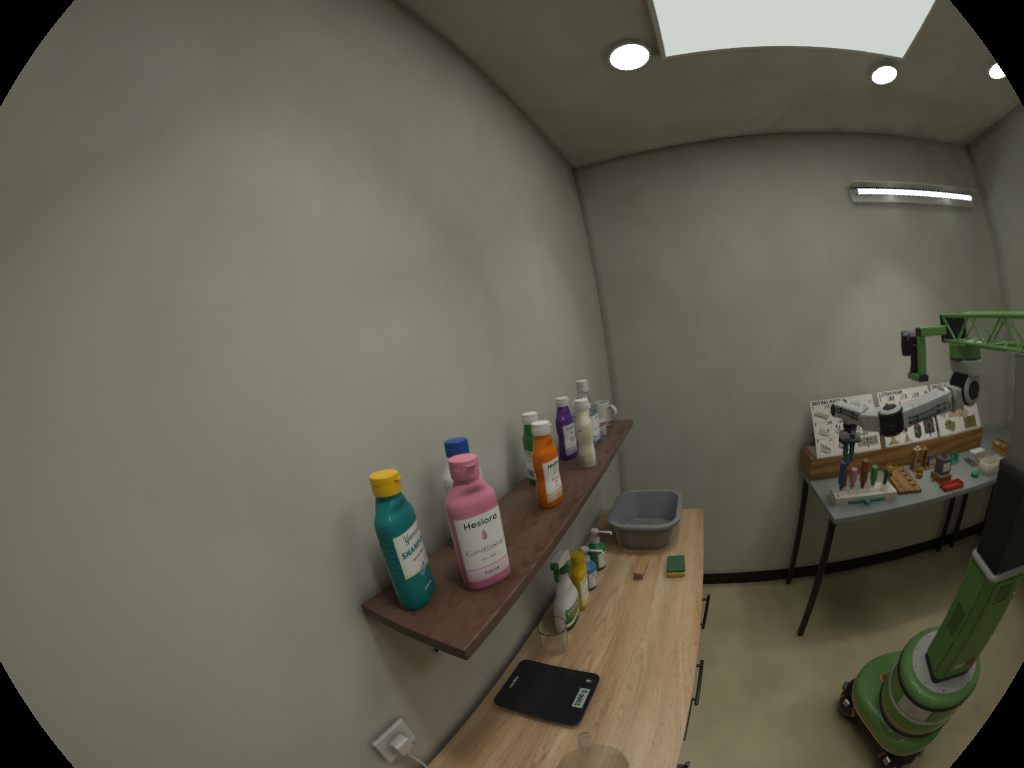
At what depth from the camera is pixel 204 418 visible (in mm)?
285

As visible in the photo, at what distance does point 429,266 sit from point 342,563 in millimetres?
558

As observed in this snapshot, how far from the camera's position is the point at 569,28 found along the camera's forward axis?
2.387 feet

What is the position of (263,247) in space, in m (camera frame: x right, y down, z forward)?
(-0.328, -0.180, 0.357)

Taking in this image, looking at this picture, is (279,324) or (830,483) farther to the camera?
(830,483)

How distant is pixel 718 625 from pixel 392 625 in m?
1.945

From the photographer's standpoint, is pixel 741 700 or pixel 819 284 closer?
pixel 741 700

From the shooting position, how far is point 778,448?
1.529 m

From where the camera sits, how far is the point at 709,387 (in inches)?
66.49

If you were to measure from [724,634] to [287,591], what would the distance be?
6.750ft

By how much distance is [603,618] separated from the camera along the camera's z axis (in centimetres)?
86.1

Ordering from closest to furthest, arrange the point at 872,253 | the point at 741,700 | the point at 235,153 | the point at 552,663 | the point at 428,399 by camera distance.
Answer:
1. the point at 235,153
2. the point at 428,399
3. the point at 552,663
4. the point at 741,700
5. the point at 872,253

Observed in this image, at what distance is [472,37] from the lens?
0.746 metres

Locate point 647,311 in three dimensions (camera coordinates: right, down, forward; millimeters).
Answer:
(740, -396, 1792)

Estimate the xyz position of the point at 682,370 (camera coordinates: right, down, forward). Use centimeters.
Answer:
(92.4, -7.3, 174.8)

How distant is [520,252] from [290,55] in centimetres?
84.9

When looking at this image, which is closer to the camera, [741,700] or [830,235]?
[741,700]

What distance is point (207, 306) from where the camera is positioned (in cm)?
29.2

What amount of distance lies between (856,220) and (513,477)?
221.4 centimetres

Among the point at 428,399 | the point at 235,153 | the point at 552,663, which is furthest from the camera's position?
the point at 552,663

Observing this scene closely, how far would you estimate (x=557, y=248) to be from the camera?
54.27 inches

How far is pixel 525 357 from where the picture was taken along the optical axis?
1008 mm

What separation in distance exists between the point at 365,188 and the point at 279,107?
22.3 cm
